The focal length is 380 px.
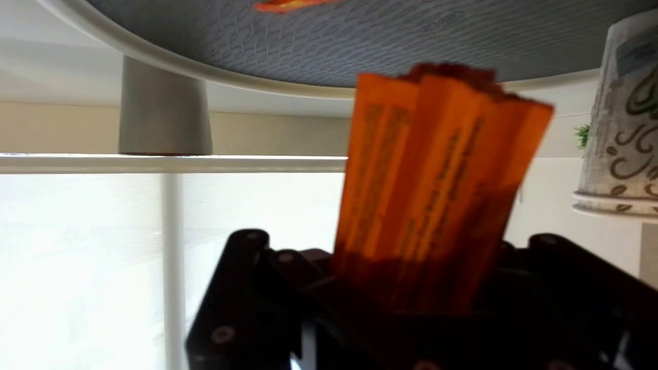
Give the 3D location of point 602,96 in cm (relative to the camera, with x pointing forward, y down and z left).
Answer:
(24.1, -5.8, -17.3)

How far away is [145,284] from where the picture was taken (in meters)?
0.943

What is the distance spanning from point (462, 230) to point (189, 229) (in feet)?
3.145

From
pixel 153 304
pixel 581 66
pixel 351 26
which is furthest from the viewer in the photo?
pixel 153 304

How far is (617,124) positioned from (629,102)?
0.014 metres

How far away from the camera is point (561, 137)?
0.922 m

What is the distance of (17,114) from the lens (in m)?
0.758

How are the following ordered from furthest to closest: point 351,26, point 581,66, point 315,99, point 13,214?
point 13,214 → point 315,99 → point 581,66 → point 351,26

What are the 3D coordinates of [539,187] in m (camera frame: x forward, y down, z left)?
(1.001, 0.003, -0.552)

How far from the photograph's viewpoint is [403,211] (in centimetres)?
9.6

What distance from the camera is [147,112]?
33.7 cm

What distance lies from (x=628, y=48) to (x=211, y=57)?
29.5 centimetres

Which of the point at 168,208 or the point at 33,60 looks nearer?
the point at 33,60

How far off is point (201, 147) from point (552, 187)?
0.916 metres

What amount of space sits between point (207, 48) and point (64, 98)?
22.39 inches

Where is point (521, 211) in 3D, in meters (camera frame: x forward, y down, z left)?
(1.057, 0.071, -0.532)

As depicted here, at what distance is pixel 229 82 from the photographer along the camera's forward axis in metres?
0.367

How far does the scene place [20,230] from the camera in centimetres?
83.7

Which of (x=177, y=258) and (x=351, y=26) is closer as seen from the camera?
(x=351, y=26)

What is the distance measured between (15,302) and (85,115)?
1.488 ft

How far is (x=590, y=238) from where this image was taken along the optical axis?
86.8 cm

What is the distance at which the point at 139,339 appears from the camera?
0.954m

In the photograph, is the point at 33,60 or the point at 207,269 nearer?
the point at 33,60
